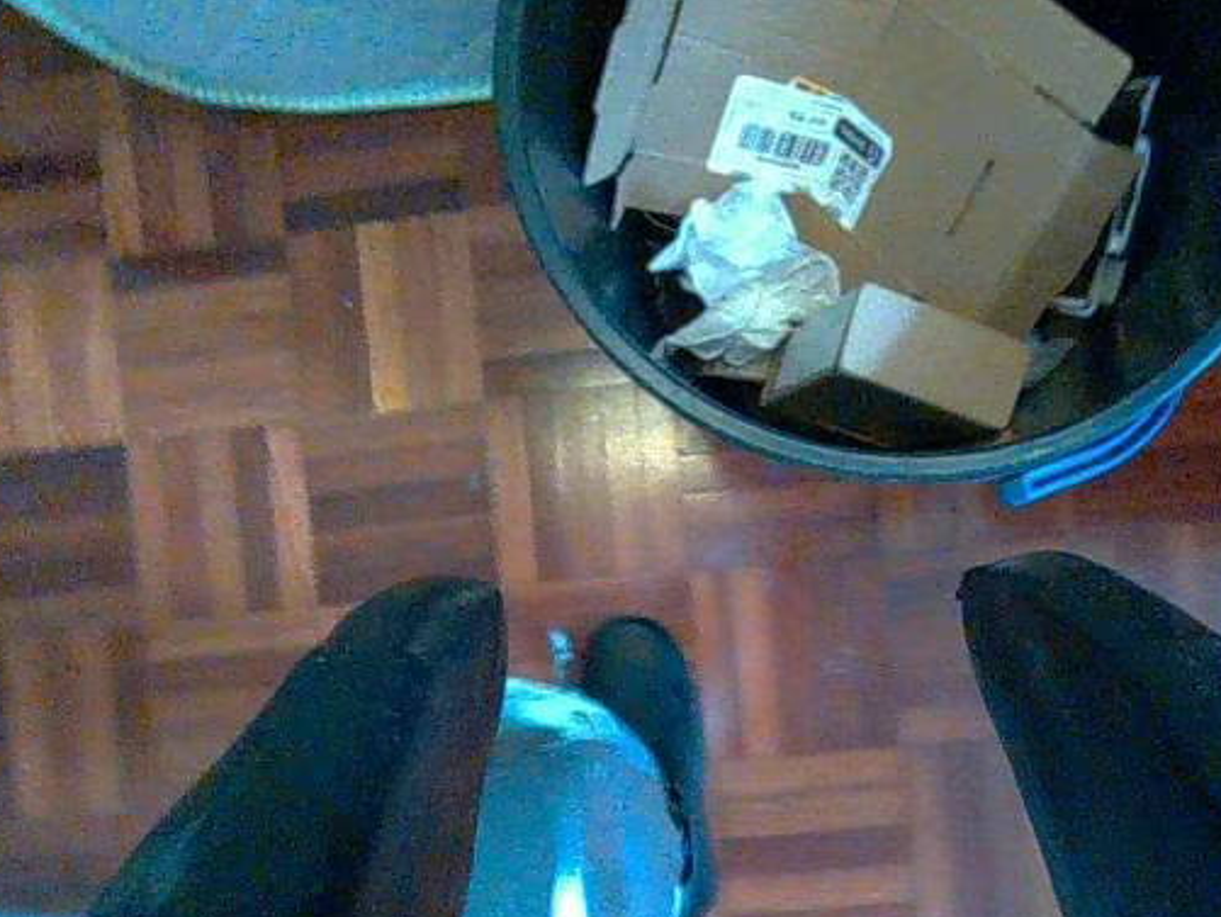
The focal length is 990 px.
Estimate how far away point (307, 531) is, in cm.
65.5
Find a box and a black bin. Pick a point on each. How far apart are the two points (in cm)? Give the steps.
Box: pixel (988, 86), depth ≈ 40.7 cm
Black bin: pixel (1219, 232), depth ≈ 37.3 cm
Difference in the image plane ≈ 10.7 cm
Depth difference = 40.7 - 37.3 = 3.4 cm
Total distance = sqrt(difference in the image plane^2 + depth difference^2) = sqrt(10.7^2 + 3.4^2) = 11.2 cm
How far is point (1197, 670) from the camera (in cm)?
7.2
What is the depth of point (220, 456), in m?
0.657
